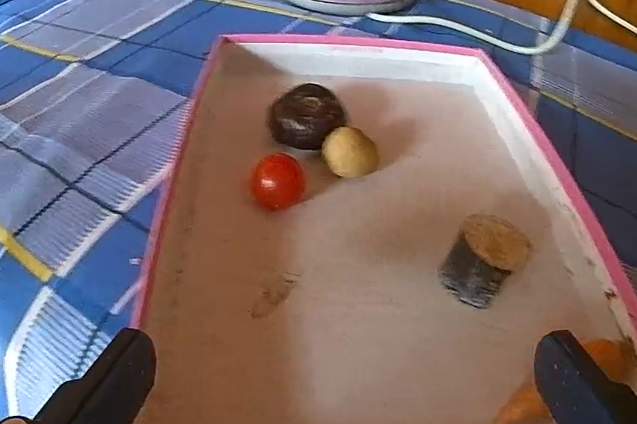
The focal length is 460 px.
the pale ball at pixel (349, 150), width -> 2.5 centimetres
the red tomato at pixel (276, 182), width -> 2.6 centimetres
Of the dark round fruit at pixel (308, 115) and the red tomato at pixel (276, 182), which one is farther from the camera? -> the dark round fruit
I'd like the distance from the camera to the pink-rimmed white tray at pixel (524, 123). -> 25.0 centimetres
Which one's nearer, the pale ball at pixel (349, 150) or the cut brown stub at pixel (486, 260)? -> the cut brown stub
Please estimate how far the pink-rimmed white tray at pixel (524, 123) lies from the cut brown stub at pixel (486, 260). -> 11.6 centimetres
